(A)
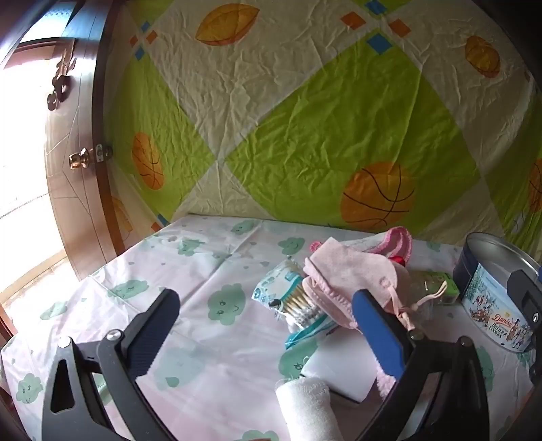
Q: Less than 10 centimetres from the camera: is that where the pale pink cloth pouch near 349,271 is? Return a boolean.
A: False
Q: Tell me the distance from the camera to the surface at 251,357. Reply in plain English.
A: The camera is 16.9 centimetres from the surface at 251,357.
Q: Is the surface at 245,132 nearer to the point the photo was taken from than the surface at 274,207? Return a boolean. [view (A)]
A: True
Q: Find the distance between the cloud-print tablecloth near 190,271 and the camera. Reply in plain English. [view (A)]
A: Roughly 29.4 centimetres.
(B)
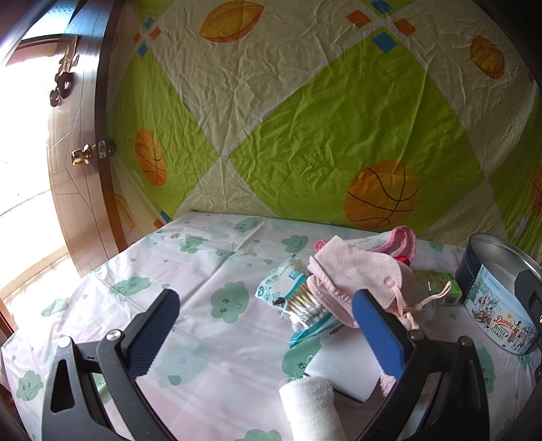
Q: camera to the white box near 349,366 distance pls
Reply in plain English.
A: The depth is 12.6 centimetres.
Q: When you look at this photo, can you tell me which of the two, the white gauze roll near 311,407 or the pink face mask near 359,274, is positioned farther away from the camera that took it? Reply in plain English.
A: The pink face mask lies farther out.
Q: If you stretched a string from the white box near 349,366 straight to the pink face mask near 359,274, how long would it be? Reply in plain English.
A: They're about 8.0 centimetres apart.
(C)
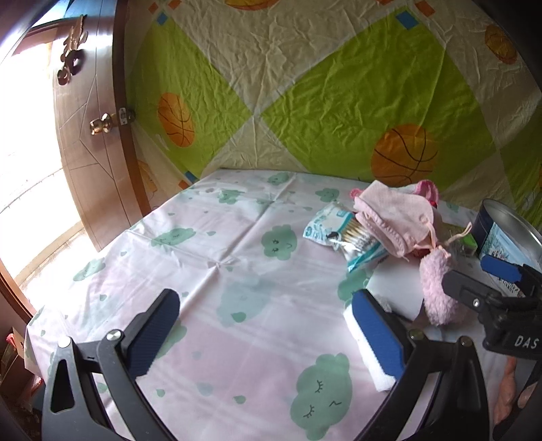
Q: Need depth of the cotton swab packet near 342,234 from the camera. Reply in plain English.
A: Maybe 20.4 centimetres.
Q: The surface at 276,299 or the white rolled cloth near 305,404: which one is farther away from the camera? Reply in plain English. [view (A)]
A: The surface at 276,299.
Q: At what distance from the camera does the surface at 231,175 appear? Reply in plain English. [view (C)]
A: I'd estimate 48.4 centimetres.
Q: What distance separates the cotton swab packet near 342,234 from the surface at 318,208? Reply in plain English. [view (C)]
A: Straight line: 13.4 centimetres.
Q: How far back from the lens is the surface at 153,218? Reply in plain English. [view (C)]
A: 32.9 centimetres from the camera.
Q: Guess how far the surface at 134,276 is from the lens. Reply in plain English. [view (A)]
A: Around 27.5 centimetres.
